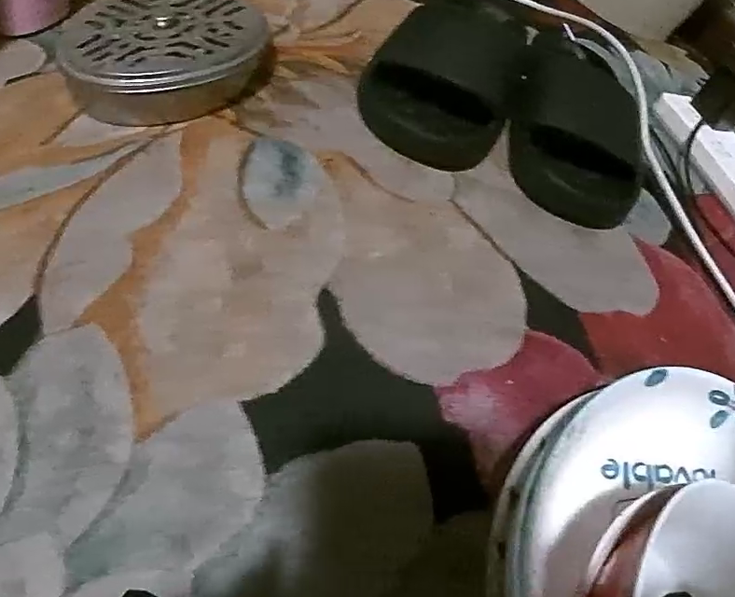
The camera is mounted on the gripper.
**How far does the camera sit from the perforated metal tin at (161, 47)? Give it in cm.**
31.8 cm

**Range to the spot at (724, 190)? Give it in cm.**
42.6 cm

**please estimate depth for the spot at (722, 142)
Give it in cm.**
45.3 cm

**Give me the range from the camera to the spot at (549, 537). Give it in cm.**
19.2 cm

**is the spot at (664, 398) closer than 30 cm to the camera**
Yes

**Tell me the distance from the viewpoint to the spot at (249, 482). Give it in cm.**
22.6 cm

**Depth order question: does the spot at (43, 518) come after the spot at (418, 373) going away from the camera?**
No

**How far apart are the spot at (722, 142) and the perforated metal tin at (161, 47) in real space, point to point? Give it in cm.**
46.6 cm

